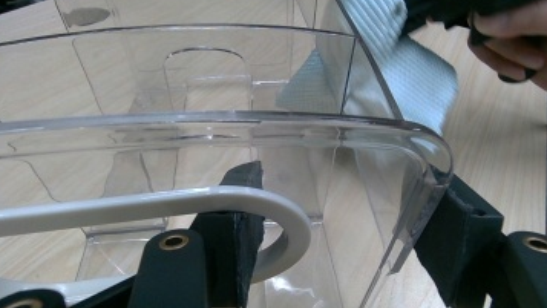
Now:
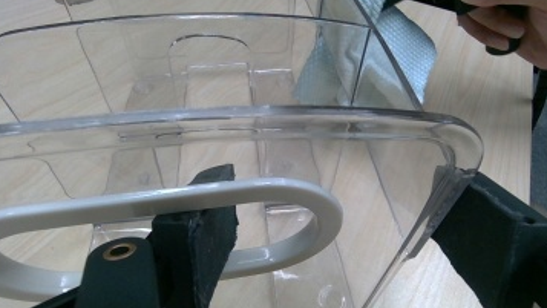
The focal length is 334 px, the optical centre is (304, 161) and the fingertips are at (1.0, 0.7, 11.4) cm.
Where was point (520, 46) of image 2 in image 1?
[536, 75]
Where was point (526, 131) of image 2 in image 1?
[541, 154]
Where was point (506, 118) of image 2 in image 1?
[519, 142]
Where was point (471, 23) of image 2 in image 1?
[486, 53]
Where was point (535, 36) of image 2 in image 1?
out of view
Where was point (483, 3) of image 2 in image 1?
[502, 34]
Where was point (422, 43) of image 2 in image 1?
[440, 75]
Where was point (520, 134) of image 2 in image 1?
[534, 157]
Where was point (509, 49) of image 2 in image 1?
[525, 78]
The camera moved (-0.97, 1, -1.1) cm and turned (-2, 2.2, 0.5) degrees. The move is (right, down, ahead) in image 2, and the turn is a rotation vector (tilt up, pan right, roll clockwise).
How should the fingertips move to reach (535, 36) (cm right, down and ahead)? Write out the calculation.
Same point in image 1: out of view, so can't triangulate
Depth by eye ≈ 23.5 cm
Right of the camera ≈ 16.4 cm
Down from the camera ≈ -8.9 cm
Offset = (right, down, depth) - fingertips = (16.4, -8.9, 23.5) - (1.0, 0.7, 11.4) = (15.4, -9.6, 12.1) cm
If I closed now, would that point be between the fingertips? no
